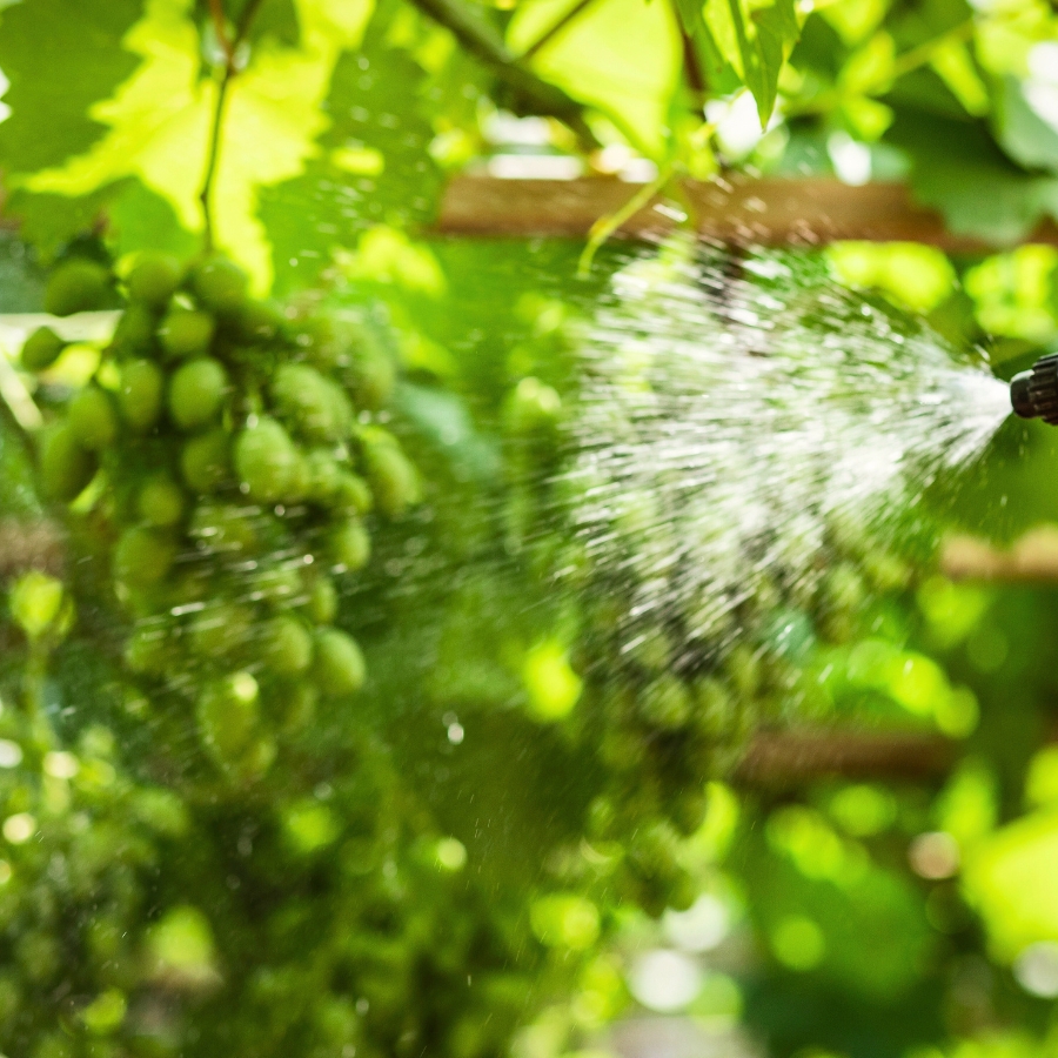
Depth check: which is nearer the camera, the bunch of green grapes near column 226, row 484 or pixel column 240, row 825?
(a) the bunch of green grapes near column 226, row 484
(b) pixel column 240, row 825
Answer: a
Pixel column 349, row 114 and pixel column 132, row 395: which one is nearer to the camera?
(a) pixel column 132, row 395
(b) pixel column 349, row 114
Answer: a
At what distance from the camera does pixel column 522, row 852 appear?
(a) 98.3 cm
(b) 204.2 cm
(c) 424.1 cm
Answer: a
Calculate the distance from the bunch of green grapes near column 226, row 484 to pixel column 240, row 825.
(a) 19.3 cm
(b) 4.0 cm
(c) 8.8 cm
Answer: a
